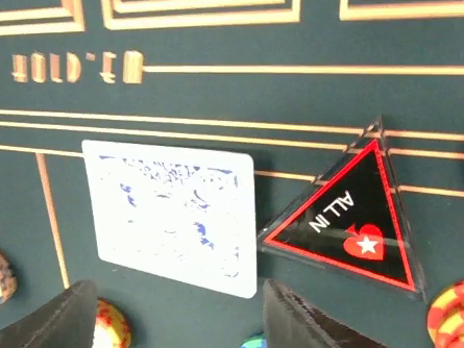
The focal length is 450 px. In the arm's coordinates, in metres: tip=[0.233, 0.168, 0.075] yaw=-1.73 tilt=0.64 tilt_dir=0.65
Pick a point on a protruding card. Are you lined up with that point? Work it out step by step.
Protruding card: at (172, 193)
Going straight down, the gripper lands at: (240, 252)
Gap right in the picture ≈ -0.033 m
Gap up in the picture ≈ 0.022 m
Picture right, in the arm's axes = (cos(yaw), sin(yaw)) = (cos(-1.73), sin(-1.73)) = (-0.159, -0.987)
Picture up, in the arm's axes = (-sin(yaw), cos(yaw)) = (0.987, -0.159)
Move = gap right * picture right + gap up * picture up = -0.033 * (-0.159, -0.987) + 0.022 * (0.987, -0.159) = (0.027, 0.029) m
Goal = tip + move = (0.233, 0.168) + (0.027, 0.029) = (0.260, 0.197) m
Distance to move = sqrt(0.027^2 + 0.029^2) = 0.040 m
Lined up (within 0.02 m)? 0.040 >= 0.02, so no
